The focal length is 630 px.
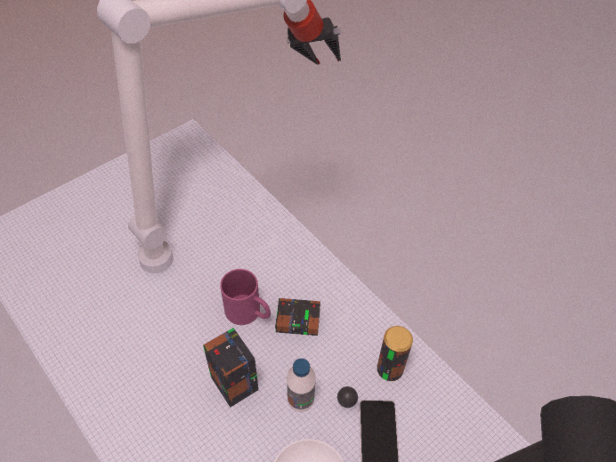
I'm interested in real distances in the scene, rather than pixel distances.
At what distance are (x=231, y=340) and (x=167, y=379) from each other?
193 millimetres

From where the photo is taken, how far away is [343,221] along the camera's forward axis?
2.507 m

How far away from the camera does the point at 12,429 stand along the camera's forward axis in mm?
1969

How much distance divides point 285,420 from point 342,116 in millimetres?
1935

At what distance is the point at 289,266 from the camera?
139.2cm

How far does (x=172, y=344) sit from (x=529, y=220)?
1.733 meters

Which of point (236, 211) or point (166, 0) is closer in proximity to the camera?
point (166, 0)

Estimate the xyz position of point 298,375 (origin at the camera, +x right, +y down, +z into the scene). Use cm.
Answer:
(-1.6, 25.0, 108.3)

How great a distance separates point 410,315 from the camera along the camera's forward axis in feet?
7.366

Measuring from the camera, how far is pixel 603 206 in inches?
101.33

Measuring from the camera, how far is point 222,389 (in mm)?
1169

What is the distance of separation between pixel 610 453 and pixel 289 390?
2.033ft

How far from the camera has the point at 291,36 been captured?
125.1 cm

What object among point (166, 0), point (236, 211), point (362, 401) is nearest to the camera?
point (166, 0)

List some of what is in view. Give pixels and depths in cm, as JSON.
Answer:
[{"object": "mug", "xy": [239, 289], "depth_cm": 132.3}, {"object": "phone", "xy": [378, 439], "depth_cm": 114.8}, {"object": "bottle", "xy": [301, 385], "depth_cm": 110.1}, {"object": "can", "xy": [394, 352], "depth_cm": 113.0}]

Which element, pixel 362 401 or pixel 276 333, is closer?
pixel 362 401

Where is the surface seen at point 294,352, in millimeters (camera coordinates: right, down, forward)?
(-28, 246, 1262)

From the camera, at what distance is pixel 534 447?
0.693 m
